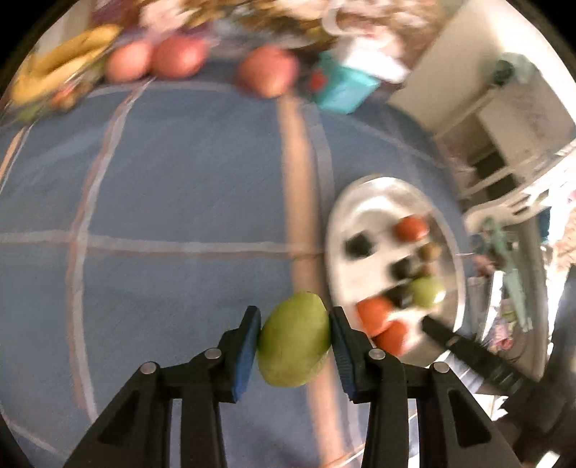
> Along the viewing direction, how far away is the spot at (416, 106)?
423 mm.
> dist the spot at (188, 285) to the spot at (224, 193)?
87 mm.
> Estimate the camera's range to the spot at (205, 148).
193 mm.
> is the camera less than 240 mm away from the spot at (226, 286)
(yes/no)
Yes.
> what depth is the spot at (365, 270) at
229 mm.
